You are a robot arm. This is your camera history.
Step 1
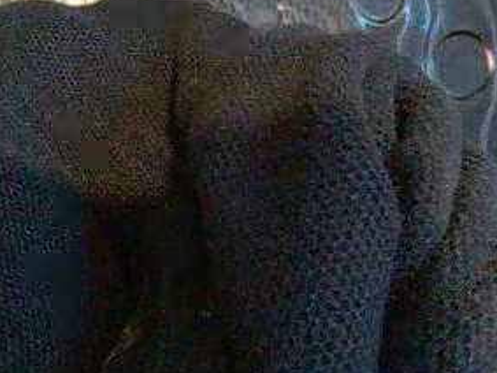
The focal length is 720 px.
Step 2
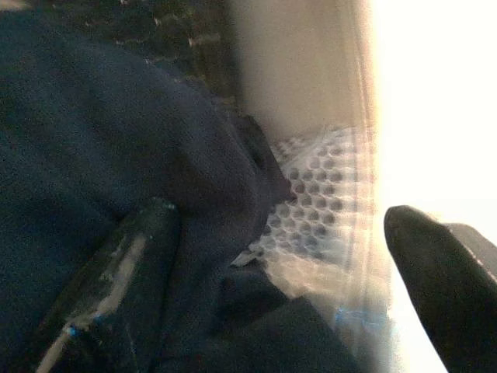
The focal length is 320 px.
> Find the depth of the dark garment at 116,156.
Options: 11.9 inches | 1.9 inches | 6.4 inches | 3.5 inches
3.5 inches
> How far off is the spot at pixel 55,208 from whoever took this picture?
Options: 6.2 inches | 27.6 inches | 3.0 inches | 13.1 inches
3.0 inches
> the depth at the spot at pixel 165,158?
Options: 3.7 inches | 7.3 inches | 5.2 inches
3.7 inches
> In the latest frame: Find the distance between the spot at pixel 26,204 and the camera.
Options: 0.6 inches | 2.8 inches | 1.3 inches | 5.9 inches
2.8 inches
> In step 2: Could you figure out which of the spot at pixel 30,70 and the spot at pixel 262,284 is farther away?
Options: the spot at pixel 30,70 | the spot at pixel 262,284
the spot at pixel 262,284
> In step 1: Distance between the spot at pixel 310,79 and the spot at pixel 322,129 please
0.3 inches
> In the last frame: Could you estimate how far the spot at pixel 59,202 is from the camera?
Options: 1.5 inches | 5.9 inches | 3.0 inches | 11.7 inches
3.0 inches
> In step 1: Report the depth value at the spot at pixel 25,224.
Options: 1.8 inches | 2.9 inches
2.9 inches
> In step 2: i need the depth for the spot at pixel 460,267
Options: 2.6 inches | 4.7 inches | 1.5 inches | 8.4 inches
2.6 inches
